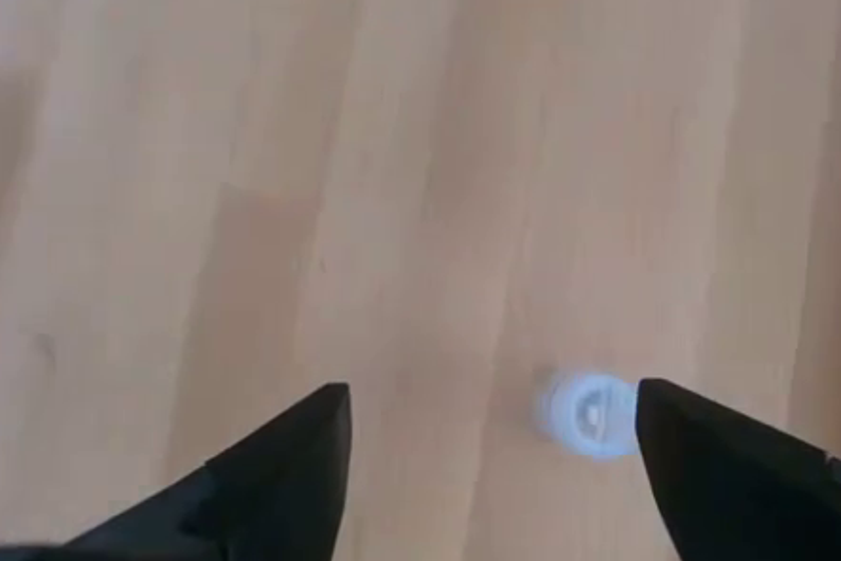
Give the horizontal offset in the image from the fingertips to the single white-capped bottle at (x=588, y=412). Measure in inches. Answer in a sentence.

Centering the tool tip on the single white-capped bottle at (x=588, y=412) calls for a sideways translation of 2.0 inches right.

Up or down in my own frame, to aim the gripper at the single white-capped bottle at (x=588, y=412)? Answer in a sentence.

In the gripper's frame, the vertical direction toward the single white-capped bottle at (x=588, y=412) is down.

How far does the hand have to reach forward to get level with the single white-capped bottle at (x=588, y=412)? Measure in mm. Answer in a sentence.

The axial distance from the jaws to the single white-capped bottle at (x=588, y=412) is 116 millimeters.

